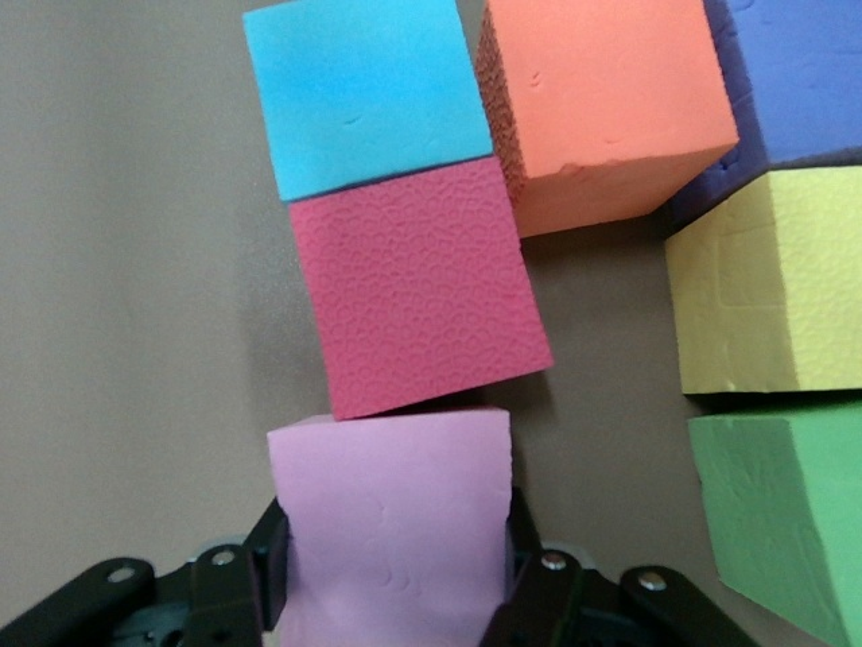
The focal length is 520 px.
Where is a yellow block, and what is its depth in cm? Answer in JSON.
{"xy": [764, 270], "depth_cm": 14.4}
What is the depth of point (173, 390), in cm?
19.4
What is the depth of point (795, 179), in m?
0.140
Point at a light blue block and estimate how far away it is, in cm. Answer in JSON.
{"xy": [369, 90], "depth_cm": 14.5}
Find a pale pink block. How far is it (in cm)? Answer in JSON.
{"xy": [393, 502], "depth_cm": 13.0}
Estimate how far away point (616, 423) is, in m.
0.194
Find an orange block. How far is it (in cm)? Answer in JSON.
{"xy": [606, 97], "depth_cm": 14.6}
